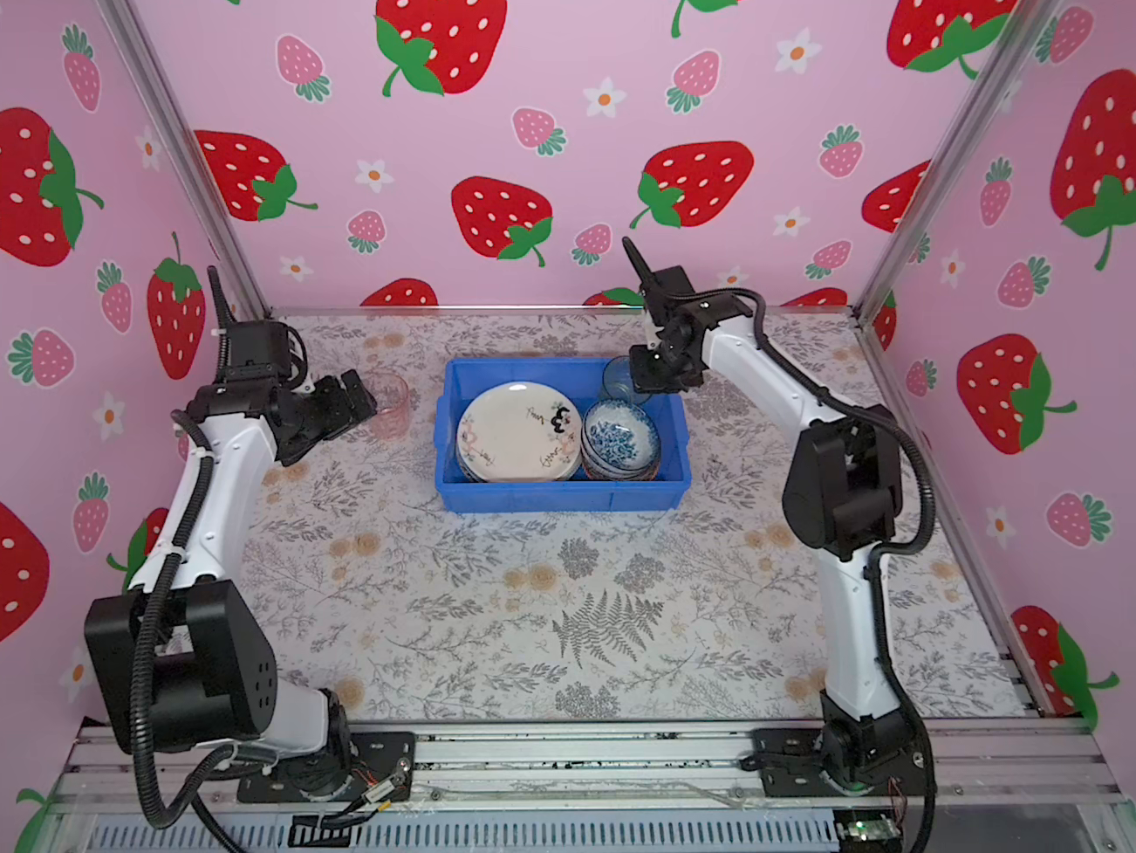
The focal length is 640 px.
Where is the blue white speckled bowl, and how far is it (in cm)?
(619, 440), 95.7 cm
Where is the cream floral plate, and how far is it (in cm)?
(509, 432), 102.2 cm
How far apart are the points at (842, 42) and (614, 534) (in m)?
0.776
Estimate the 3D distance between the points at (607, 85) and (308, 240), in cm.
58.0
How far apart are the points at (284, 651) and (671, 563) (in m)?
0.545
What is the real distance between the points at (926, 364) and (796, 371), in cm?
61.5
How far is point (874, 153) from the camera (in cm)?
102.9
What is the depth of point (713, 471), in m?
1.014
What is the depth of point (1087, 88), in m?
0.780
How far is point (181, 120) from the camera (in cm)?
95.7
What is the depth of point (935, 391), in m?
1.072
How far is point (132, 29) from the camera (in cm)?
84.2
